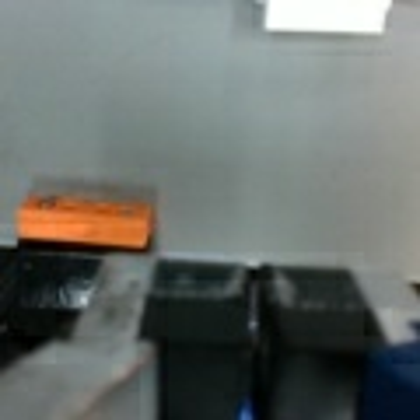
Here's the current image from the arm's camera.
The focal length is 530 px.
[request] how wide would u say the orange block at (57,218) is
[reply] 1.9 cm
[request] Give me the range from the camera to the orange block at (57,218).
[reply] 23.7 cm
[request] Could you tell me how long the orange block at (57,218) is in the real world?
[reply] 5.8 cm
